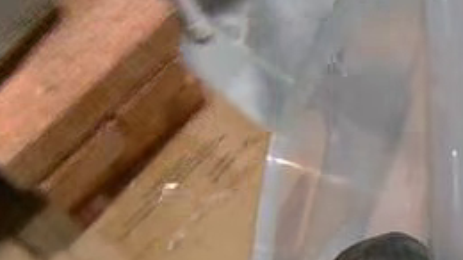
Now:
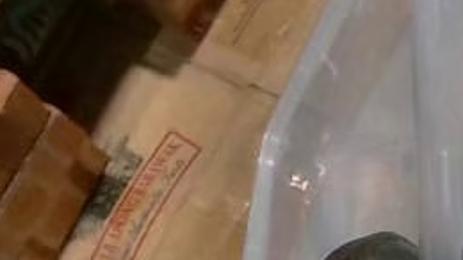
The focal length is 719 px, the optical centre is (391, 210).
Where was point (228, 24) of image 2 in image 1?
[120, 216]
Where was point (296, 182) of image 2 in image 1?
moved
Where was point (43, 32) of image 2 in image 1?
out of view
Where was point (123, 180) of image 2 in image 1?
out of view
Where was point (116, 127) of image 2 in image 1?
out of view
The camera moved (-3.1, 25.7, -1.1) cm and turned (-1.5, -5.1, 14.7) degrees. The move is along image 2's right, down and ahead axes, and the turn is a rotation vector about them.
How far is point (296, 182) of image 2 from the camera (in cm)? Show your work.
Match in image 1: it moved, so can't triangulate
Estimated depth ≈ 18.2 cm
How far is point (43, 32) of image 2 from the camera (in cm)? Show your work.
Match in image 1: out of view, so can't triangulate
Estimated depth ≈ 78.2 cm
